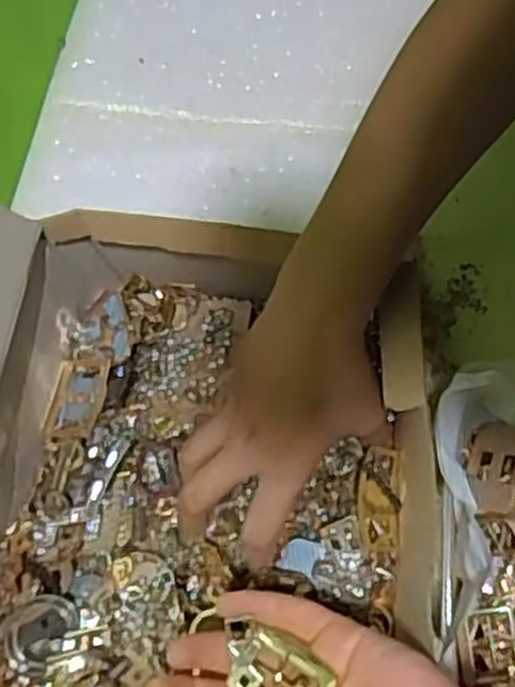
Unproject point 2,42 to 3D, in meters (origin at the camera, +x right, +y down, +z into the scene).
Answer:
(-0.168, -0.203, 0.507)

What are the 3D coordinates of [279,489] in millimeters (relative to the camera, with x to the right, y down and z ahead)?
(14, 66, 391)

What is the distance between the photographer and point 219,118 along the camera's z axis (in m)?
0.538

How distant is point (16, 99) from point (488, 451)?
0.387 metres

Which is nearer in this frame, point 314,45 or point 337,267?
point 337,267

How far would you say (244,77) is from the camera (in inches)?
21.32

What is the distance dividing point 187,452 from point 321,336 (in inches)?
4.21

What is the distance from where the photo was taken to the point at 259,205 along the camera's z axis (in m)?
0.518

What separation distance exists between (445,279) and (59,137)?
286 mm

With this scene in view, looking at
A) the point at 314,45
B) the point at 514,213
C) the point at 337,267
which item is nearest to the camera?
the point at 337,267

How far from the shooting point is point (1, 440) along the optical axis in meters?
0.432

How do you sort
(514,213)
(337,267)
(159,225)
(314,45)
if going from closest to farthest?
(337,267), (159,225), (514,213), (314,45)

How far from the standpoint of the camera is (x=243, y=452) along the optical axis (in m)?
0.400

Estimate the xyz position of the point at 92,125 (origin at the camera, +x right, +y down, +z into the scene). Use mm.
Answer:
(-115, -157, 542)

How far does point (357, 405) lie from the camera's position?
0.374 m

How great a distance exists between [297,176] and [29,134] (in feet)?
0.626

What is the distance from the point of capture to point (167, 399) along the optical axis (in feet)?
1.596

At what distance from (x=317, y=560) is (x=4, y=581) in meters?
0.164

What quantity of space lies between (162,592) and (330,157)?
0.920 feet

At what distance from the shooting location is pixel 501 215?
0.487 m

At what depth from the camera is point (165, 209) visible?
1.740ft

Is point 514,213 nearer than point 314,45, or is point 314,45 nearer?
point 514,213
